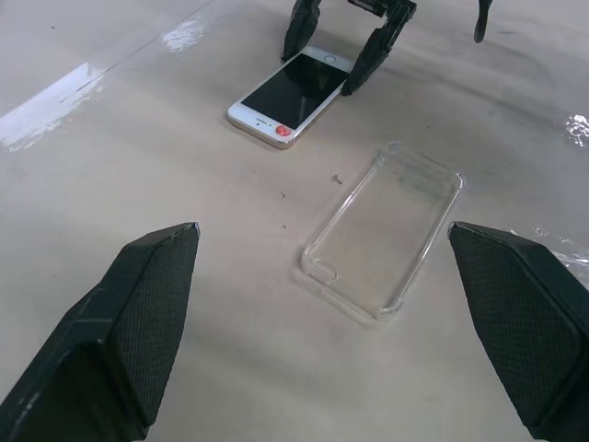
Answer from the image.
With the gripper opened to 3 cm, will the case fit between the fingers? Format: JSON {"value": false}
